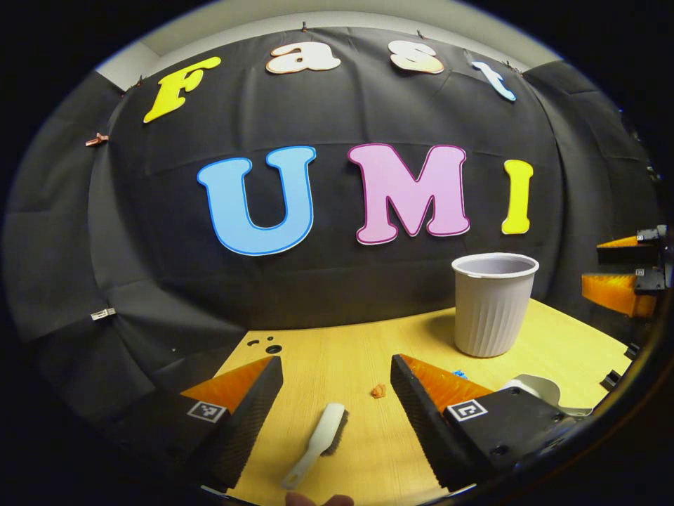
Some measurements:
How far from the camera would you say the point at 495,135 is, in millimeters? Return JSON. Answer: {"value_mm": 517}
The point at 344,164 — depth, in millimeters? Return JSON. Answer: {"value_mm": 520}
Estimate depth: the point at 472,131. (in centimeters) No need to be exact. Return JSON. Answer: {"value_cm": 51}
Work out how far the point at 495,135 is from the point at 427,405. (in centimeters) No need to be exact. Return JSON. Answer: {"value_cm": 85}
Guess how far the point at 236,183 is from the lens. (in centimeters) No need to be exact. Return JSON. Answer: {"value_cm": 49}
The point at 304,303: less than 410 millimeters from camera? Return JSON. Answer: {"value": false}
